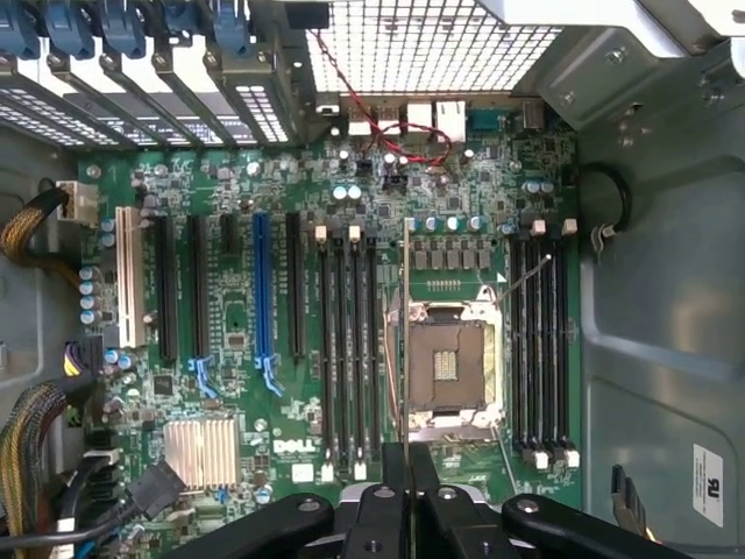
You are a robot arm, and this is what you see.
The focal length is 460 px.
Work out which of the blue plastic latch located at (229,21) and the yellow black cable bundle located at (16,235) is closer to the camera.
the blue plastic latch
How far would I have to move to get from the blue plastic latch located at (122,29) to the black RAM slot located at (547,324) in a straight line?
276 mm
